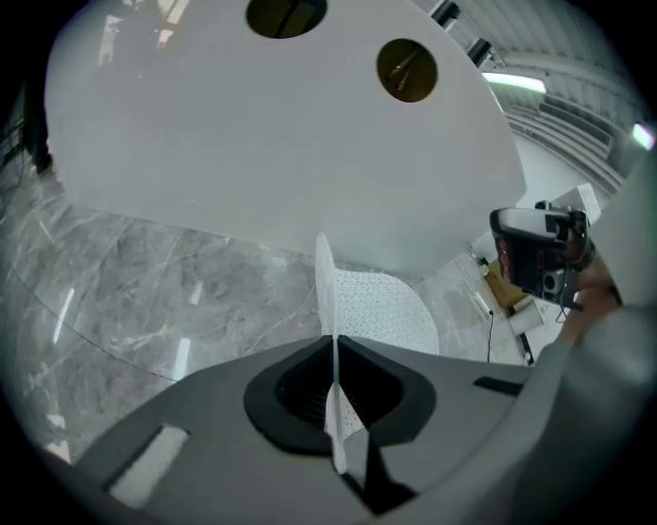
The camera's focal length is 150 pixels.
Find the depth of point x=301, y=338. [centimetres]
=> 29.4 cm
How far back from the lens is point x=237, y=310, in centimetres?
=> 27.2 cm
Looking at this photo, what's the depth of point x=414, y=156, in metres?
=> 0.243 m
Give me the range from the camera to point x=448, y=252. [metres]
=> 0.511 m
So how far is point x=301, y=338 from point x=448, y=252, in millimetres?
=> 585 mm
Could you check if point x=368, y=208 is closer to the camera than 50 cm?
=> yep
